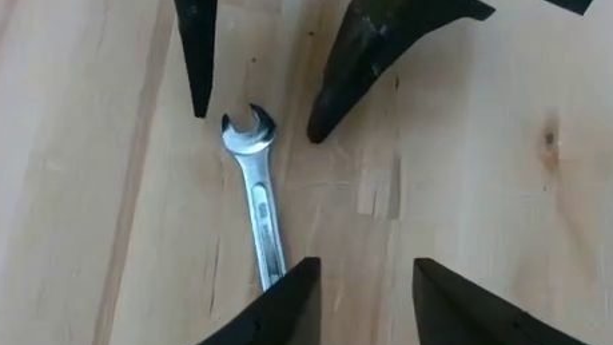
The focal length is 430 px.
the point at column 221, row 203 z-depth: 6.8 in
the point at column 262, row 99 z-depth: 7.2 in
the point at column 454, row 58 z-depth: 7.6 in
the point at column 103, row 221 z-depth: 6.7 in
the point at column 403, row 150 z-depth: 7.2 in
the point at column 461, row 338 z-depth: 2.9 in
